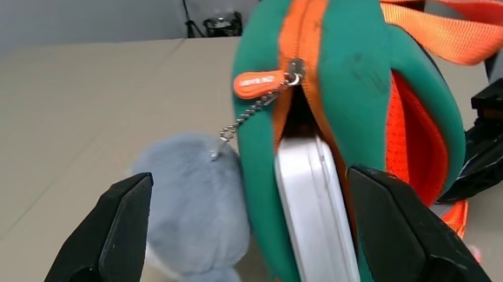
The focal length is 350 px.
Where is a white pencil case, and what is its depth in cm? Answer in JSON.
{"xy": [315, 218], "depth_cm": 17.1}
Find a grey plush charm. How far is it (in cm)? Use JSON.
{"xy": [195, 211], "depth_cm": 18.7}
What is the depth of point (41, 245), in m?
0.399
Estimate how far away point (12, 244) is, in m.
0.408
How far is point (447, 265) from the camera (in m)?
0.075
